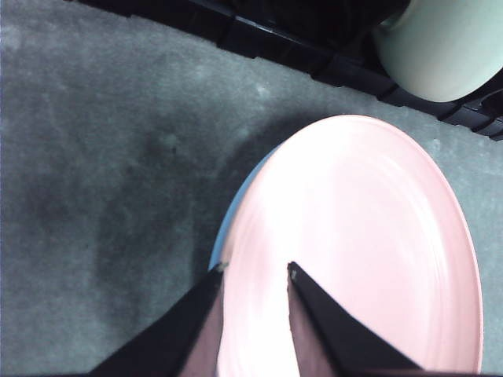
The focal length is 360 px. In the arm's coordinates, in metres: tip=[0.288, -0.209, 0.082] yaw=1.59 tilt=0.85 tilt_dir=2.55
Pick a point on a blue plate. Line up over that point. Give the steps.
Blue plate: pixel (225, 228)
Spot straight below the gripper: (193, 282)
Offset right in the picture ≈ -0.005 m, ignoring height (the point only appears right of the landing spot because of the viewpoint)
Offset up in the picture ≈ 0.019 m
Picture right, in the arm's axes = (cos(yaw), sin(yaw)) = (cos(1.59), sin(1.59)) = (-0.019, 1.000)
Picture up, in the arm's axes = (-sin(yaw), cos(yaw)) = (-1.000, -0.019)
Move = offset right × picture right + offset up × picture up = -0.005 × (-0.019, 1.000) + 0.019 × (-1.000, -0.019) = (-0.019, -0.005) m
New position = tip + move = (0.288, -0.209) + (-0.019, -0.005) = (0.269, -0.214) m
Distance to move = √((-0.019)² + (-0.005)²) = 0.01965 m
Lined up before moving (within 0.02 m)? 0.01965 < 0.02, so yes
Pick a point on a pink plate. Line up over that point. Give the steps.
Pink plate: pixel (354, 236)
Spot straight below the gripper: (193, 282)
Offset right in the picture ≈ 0.099 m
Offset up in the picture ≈ 0.029 m
Picture right, in the arm's axes = (cos(yaw), sin(yaw)) = (cos(1.59), sin(1.59)) = (-0.019, 1.000)
Picture up, in the arm's axes = (-sin(yaw), cos(yaw)) = (-1.000, -0.019)
Move = offset right × picture right + offset up × picture up = 0.099 × (-0.019, 1.000) + 0.029 × (-1.000, -0.019) = (-0.031, 0.098) m
New position = tip + move = (0.288, -0.209) + (-0.031, 0.098) = (0.257, -0.111) m
Distance to move = √((-0.031)² + 0.098²) = 0.103 m
Lined up before moving (within 0.02 m)? 0.103 ≥ 0.02, so no
